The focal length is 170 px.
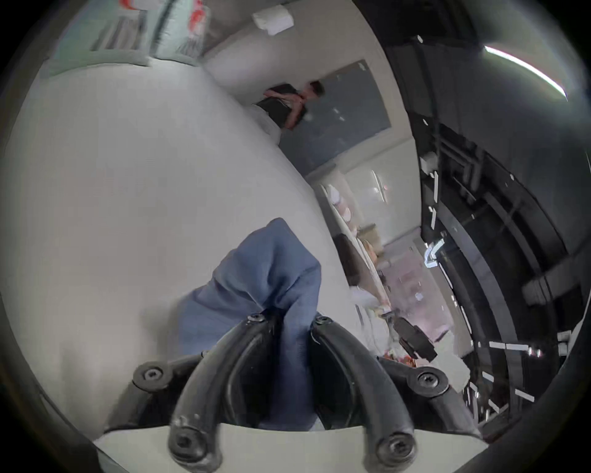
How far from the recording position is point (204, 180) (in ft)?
1.134

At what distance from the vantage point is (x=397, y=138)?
2.852 meters

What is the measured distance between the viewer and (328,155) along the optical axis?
3.056 meters

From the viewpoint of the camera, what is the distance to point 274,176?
2.687ft

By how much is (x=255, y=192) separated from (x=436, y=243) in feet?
13.257

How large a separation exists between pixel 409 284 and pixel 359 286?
5583 millimetres

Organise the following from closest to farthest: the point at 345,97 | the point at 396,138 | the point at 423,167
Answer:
the point at 345,97
the point at 396,138
the point at 423,167

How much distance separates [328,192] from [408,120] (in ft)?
7.675

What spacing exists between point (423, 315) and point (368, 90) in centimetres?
721.5

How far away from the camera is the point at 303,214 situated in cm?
92.2

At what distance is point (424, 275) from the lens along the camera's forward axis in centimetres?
561.1

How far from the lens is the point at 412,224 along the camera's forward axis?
5074 millimetres

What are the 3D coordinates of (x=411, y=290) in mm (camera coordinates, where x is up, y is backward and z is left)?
(-2153, -5769, -4583)

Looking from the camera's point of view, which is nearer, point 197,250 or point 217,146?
point 197,250

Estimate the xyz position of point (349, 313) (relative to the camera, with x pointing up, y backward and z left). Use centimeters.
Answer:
(-38.7, -80.1, -27.0)

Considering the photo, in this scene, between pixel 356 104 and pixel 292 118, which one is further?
pixel 356 104

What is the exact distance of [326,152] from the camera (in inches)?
118.55

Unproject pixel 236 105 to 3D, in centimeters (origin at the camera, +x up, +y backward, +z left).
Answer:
(86.3, -90.4, 39.4)

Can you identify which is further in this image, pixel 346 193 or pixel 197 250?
pixel 346 193

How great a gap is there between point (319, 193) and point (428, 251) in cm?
298.8

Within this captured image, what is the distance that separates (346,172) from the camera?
339.9cm

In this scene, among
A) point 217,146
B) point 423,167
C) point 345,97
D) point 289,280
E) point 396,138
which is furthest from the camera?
point 423,167

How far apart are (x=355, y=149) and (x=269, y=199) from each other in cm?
311.0
